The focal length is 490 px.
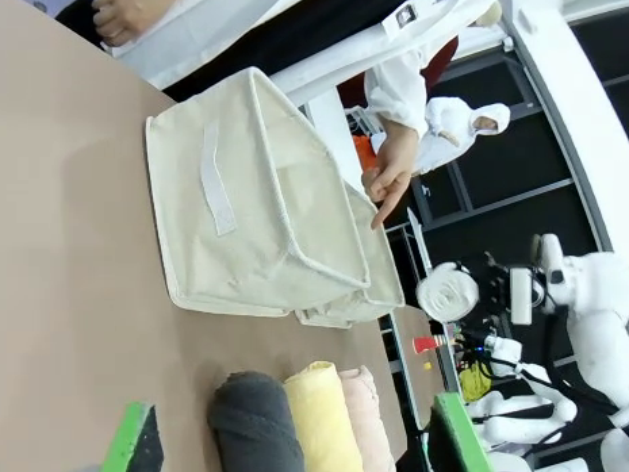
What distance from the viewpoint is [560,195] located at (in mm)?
4395

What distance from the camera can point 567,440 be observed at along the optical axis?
4.093 metres

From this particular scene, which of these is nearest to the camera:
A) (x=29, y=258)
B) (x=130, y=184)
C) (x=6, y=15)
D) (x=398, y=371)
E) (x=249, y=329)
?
(x=29, y=258)

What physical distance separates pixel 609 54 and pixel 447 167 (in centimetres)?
224.4

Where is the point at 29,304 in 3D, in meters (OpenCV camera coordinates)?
(-0.192, 0.044, 0.290)

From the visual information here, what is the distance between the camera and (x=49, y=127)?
0.363 meters

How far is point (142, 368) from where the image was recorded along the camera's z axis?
380 millimetres

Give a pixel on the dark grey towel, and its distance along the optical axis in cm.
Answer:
[261,471], 39.6 cm

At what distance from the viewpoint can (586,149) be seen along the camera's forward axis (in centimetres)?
426.4

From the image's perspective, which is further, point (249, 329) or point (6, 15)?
point (249, 329)

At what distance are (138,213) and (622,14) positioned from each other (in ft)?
19.014

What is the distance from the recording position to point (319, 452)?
552mm

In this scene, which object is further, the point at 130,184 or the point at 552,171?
the point at 552,171

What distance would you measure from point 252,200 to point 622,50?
5442 millimetres

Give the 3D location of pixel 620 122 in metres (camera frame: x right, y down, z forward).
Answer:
(3.084, -1.194, 4.203)

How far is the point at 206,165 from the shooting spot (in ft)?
1.512

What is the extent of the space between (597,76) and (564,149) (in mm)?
910

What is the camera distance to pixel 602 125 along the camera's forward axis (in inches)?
167.00
